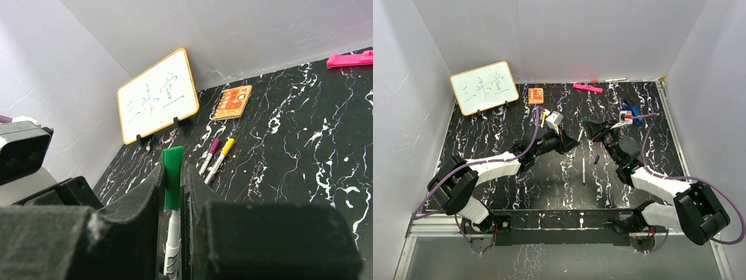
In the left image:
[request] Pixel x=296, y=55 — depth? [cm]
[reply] 51.9
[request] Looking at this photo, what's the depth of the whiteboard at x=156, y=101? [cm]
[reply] 69.5
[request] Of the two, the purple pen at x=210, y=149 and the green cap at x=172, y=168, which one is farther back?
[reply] purple pen
